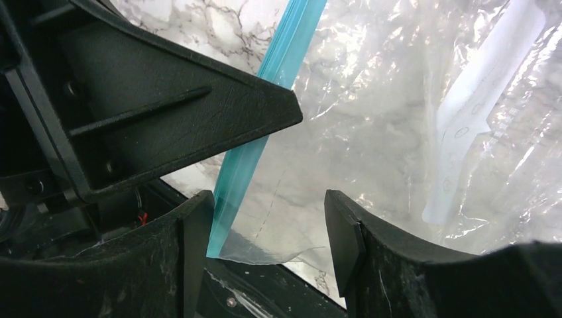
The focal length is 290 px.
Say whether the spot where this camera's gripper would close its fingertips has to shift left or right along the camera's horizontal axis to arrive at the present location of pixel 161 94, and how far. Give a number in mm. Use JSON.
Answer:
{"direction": "left", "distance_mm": 39}

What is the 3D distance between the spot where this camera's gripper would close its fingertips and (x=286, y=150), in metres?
0.140

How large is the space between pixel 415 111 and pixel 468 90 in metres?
0.040

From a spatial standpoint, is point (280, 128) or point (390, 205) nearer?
point (280, 128)

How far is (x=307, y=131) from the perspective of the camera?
0.276 meters

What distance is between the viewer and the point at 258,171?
11.89 inches

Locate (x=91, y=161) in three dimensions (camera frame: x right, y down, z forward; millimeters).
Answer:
(-67, 0, 99)

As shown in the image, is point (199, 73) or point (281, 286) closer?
point (199, 73)

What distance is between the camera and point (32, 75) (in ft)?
0.294

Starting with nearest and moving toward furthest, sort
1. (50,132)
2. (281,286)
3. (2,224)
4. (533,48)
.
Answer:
1. (50,132)
2. (533,48)
3. (2,224)
4. (281,286)

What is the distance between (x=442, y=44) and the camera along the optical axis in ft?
0.736

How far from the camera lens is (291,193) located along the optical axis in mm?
291

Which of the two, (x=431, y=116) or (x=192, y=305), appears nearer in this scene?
(x=192, y=305)

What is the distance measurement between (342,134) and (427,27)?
0.108 metres

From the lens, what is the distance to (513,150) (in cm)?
21.6

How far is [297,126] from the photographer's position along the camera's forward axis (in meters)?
0.279

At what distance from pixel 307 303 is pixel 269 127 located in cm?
25.2

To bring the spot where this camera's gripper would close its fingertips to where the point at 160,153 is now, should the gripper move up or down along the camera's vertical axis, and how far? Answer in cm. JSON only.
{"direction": "up", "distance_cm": 2.1}

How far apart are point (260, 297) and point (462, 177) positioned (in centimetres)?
23.8

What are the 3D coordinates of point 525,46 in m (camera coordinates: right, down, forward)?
(0.175, -0.083, 0.205)

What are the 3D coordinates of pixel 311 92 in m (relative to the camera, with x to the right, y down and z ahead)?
(0.026, -0.064, 0.269)

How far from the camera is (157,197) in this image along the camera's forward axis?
35.7 centimetres

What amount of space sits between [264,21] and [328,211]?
21.4 centimetres

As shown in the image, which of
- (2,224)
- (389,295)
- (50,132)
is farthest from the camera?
(2,224)

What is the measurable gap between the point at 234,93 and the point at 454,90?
0.196m

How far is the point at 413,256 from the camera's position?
61 millimetres

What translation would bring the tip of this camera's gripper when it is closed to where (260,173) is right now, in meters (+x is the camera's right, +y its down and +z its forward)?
(-0.017, -0.005, 0.152)
